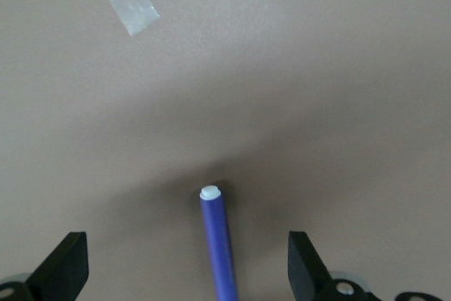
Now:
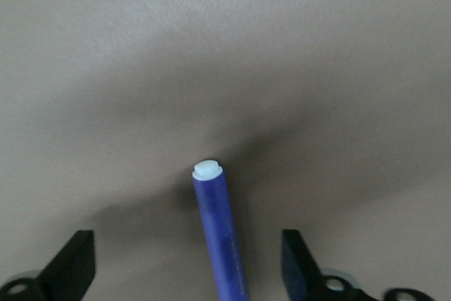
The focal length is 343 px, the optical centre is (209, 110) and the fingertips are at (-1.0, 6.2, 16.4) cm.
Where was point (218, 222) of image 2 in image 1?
[216, 229]
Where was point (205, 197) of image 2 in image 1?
[208, 211]
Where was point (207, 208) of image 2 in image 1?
[209, 219]
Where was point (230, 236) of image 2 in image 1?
[224, 239]
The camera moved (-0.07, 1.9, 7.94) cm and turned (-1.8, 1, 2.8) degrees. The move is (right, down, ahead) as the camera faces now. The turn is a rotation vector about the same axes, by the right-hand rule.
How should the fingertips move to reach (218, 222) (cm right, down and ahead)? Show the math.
Same point in image 1: (216, 229)
Lens distortion: small
With the camera's turn undone = (216, 229) rotated by (1.8, -1, -2.8) degrees = (215, 217)
Parallax in y = 217 - 222 = -5 px, too small to triangulate
Depth ≈ 16.6 cm
Right of the camera = (x - centre x) * depth / focal length = (218 - 209) * 16.6 / 343 = 0.4 cm
Down from the camera = (y - centre y) * depth / focal length = (222 - 110) * 16.6 / 343 = 5.4 cm
From the fingertips = (right, down, depth) - fingertips = (0.4, 5.4, 16.6) - (-1.0, 6.2, 16.4) = (1.4, -0.8, 0.2) cm
Would the fingertips close on that exact spot? yes
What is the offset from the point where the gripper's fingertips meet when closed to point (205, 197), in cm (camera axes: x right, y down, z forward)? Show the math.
Same point in image 1: (208, 211)
Lens distortion: small
With the camera's turn undone = (208, 211) rotated by (1.8, -1, -2.8) degrees = (207, 199)
Parallax in x = 207 - 205 = 2 px, too small to triangulate
Depth ≈ 16.3 cm
Right of the camera = (x - centre x) * depth / focal length = (205 - 209) * 16.3 / 343 = -0.2 cm
Down from the camera = (y - centre y) * depth / focal length = (197 - 110) * 16.3 / 343 = 4.1 cm
From the fingertips = (right, down, depth) - fingertips = (-0.2, 4.1, 16.3) - (-1.0, 6.2, 16.4) = (0.8, -2.1, -0.1) cm
Would the fingertips close on that exact spot? no
